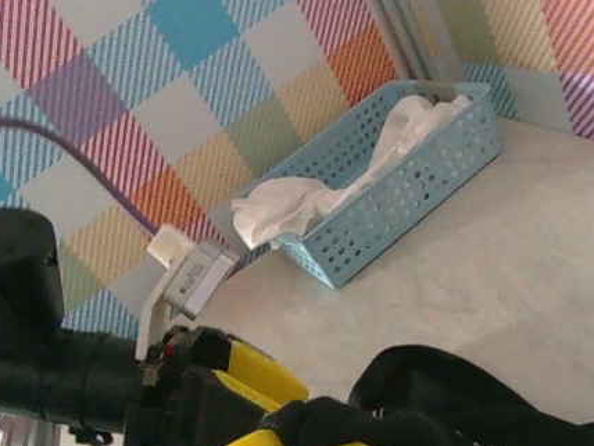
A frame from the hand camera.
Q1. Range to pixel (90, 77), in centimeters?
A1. 67.2

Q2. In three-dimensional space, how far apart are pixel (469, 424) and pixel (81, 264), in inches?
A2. 22.1

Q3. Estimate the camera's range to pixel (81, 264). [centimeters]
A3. 73.8

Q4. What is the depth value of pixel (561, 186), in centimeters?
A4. 55.8

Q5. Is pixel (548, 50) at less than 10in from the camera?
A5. Nope.

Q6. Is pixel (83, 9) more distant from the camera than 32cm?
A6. Yep.

